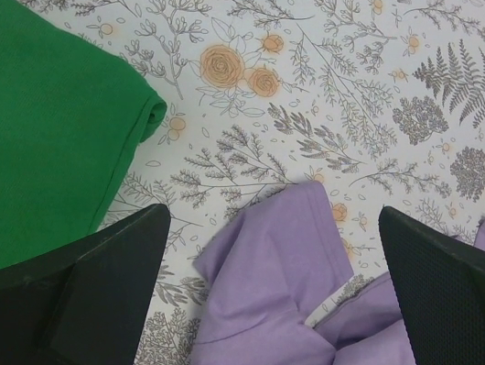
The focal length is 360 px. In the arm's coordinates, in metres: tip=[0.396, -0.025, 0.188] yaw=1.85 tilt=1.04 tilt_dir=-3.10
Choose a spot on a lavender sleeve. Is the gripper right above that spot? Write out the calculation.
Lavender sleeve: pixel (264, 296)
Going straight down, the gripper lands at: (200, 214)
Gap right in the picture: about 0.050 m
Gap up in the picture: about -0.066 m
Picture right, in the arm's axes = (cos(yaw), sin(yaw)) = (cos(1.85), sin(1.85)) = (-0.276, 0.961)
Picture up, in the arm's axes = (-sin(yaw), cos(yaw)) = (-0.961, -0.276)
Move = gap right * picture right + gap up * picture up = 0.050 * (-0.276, 0.961) + (-0.066) * (-0.961, -0.276) = (0.050, 0.066) m
New position = tip + move = (0.396, -0.025) + (0.050, 0.066) = (0.446, 0.041) m
Length of the move = sqrt(0.050^2 + 0.066^2) = 0.083 m
Lined up (within 0.02 m)? 0.083 >= 0.02, so no
